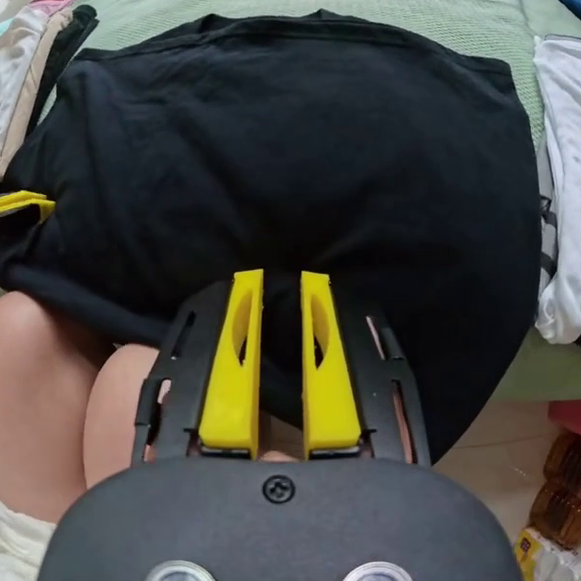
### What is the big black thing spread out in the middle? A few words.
A piece of clothing

### So how far away from us is the black short sleeve shirt at pixel (286, 145) in this picture? (in centimeters)
16.3

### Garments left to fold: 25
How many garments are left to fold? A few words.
25 garments

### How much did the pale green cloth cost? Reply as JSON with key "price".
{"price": "can't tell from the photo"}

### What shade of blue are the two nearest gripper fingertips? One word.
Yellow

